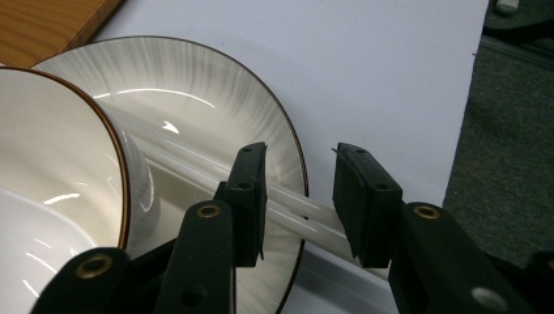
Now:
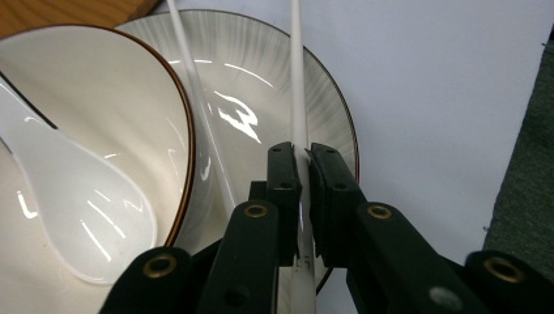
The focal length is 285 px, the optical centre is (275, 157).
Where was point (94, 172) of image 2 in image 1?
[32, 219]
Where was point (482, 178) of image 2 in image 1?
[429, 185]
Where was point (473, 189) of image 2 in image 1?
[422, 196]
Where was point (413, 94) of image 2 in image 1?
[361, 108]
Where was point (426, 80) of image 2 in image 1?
[372, 93]
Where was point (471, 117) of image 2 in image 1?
[415, 126]
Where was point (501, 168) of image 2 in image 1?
[445, 173]
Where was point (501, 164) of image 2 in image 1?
[444, 170]
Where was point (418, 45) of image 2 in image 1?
[363, 59]
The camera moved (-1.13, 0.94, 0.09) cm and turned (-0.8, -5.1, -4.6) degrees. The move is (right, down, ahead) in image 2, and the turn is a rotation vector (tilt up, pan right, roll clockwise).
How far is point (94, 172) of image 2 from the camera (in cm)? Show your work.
Same point in image 1: (32, 219)
Lens distortion: small
Without the rotation = (32, 219) rotated by (0.8, 5.1, 4.6) degrees = (70, 193)
Shift in x = 70 - 94 = -24 px
Pixels from centre = 70 - 275 = -205 px
Depth = (focal length * move right - pixels from centre * move ahead) / shift = (285 * (-1.13) - (-205) * 0.09) / (-24) = (-322.05 - (-18.45)) / (-24) = -303.6 / (-24) = 12.7 cm
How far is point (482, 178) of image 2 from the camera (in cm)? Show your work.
Same point in image 1: (429, 185)
Lens distortion: small
Without the rotation = (429, 185) rotated by (0.8, 5.1, 4.6) degrees = (460, 196)
Shift in x = 460 - 482 = -22 px
Pixels from centre = 460 - 275 = 185 px
Depth = (focal length * move right - pixels from centre * move ahead) / shift = (285 * (-1.13) - 185 * 0.09) / (-22) = (-322.05 - 16.65) / (-22) = -338.7 / (-22) = 15.4 cm
